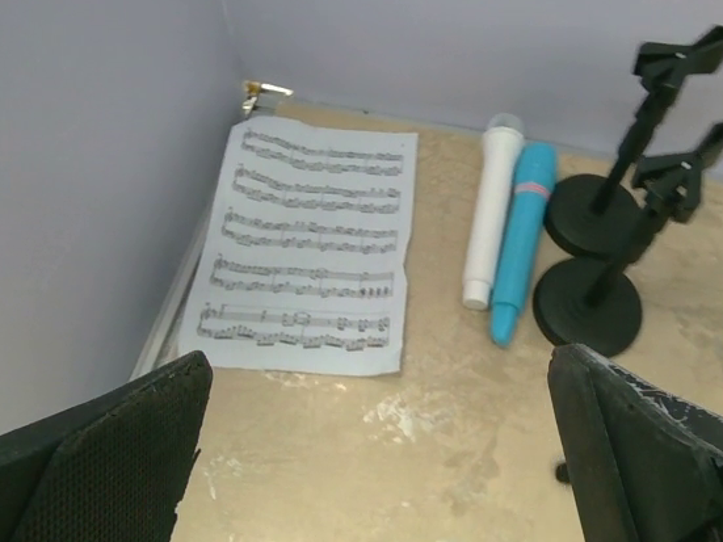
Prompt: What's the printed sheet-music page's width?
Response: Around 19.7 cm.

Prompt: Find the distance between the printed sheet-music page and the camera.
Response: Around 54.5 cm.

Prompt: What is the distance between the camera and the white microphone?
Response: Around 61.7 cm.

